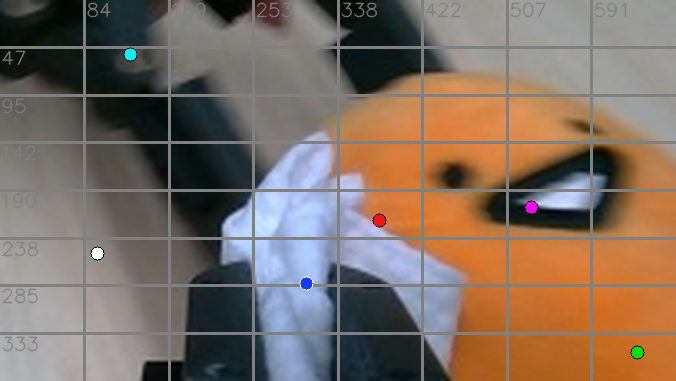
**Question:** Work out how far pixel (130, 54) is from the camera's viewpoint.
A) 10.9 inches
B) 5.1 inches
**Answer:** B

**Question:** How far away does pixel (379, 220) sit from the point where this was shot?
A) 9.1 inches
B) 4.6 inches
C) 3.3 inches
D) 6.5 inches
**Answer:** B

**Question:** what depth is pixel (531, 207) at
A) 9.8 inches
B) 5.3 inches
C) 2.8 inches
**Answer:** B

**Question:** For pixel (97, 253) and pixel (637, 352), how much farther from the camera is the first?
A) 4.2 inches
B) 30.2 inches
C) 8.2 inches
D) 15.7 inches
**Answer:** A

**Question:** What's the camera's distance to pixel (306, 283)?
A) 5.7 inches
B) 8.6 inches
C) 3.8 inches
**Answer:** C

